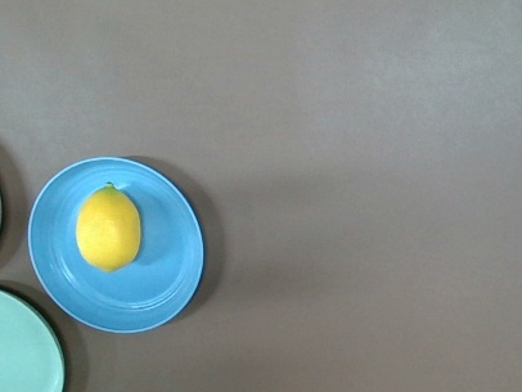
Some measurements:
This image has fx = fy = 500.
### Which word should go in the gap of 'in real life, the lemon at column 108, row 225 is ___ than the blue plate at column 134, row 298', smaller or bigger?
smaller

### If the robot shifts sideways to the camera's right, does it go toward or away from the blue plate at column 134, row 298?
away from

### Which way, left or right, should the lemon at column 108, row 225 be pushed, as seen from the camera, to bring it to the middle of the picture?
right

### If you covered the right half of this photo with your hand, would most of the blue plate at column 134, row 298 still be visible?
yes

